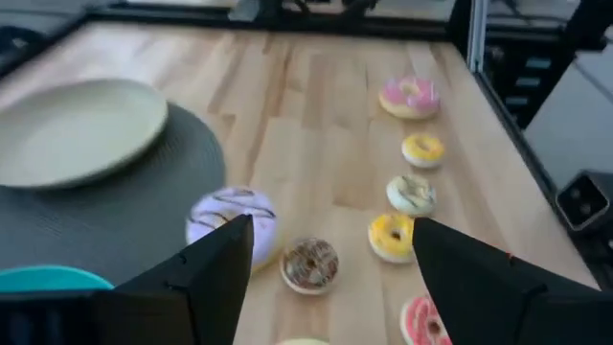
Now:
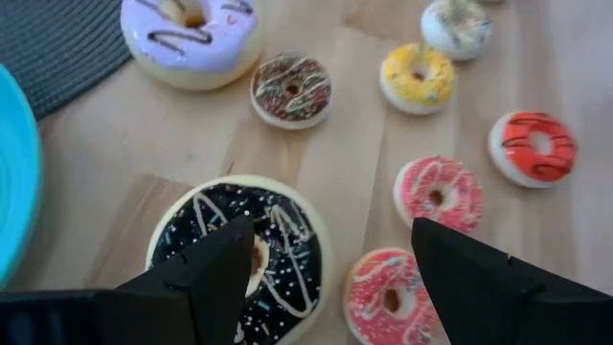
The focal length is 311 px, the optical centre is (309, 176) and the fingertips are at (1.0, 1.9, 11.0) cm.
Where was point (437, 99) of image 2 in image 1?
[412, 249]
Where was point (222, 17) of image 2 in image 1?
[257, 224]
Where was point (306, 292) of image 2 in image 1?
out of view
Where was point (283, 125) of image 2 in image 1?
[311, 292]
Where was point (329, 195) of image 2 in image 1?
[354, 339]
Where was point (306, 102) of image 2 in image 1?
[322, 272]
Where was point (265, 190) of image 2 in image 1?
out of view
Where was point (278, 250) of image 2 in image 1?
out of view
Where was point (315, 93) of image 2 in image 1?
[328, 265]
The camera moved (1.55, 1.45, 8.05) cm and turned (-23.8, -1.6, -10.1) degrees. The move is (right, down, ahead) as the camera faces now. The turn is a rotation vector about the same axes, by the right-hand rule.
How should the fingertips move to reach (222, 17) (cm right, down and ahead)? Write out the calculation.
In image 1: (257, 224)
Lens distortion: small
With the camera's turn undone = (257, 224) rotated by (23.8, 1.6, 10.1) degrees = (269, 84)
Shift in y = 84 - 17 = 67 px
Pixels from centre = 84 - 176 = -92 px
Depth = (focal length * move down - pixels from centre * move ahead) / shift = (311 * 1.45 - (-92) * 8.05) / 67 = (450.95 - (-740.6)) / 67 = 1191.55 / 67 = 17.8 cm
Right of the camera = (x - centre x) * depth / focal length = (222 - 309) * 17.8 / 311 = -5.0 cm
Down from the camera = (y - centre y) * depth / focal length = (17 - 176) * 17.8 / 311 = -9.1 cm
From the fingertips = (right, down, depth) - fingertips = (-5.0, -9.1, 17.8) - (1.0, 1.9, 11.0) = (-6.0, -11.0, 6.8) cm
Between the fingers? no
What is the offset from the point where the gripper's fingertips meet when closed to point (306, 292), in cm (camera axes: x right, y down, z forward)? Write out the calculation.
In image 1: out of view, so can't triangulate
Depth: about 13.1 cm
Right of the camera = (x - centre x) * depth / focal length = (306 - 309) * 13.1 / 311 = -0.1 cm
Down from the camera = (y - centre y) * depth / focal length = (292 - 176) * 13.1 / 311 = 4.9 cm
From the fingertips = (right, down, depth) - fingertips = (-0.1, 4.9, 13.1) - (1.0, 1.9, 11.0) = (-1.1, 3.0, 2.1) cm
Between the fingers? no
